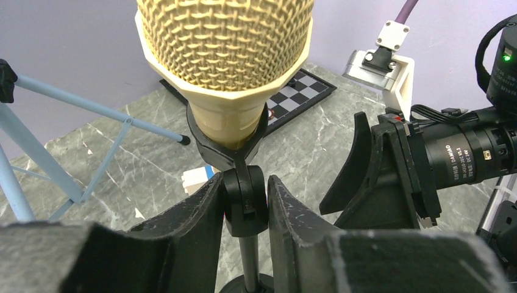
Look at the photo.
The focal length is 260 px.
how far the black mic stand at (244, 201) from gripper fingers
Report lengths in millimeters. -> 23 millimetres
